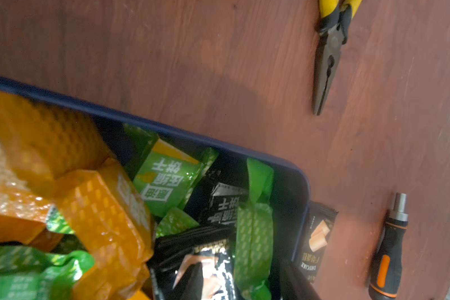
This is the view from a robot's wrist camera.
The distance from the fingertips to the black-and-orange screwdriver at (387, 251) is 0.28 m.
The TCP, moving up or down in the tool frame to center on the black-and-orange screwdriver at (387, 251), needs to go 0.15 m down.
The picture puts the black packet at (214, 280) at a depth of 0.11 m.
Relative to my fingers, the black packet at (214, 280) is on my left.
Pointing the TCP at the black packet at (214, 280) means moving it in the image down.
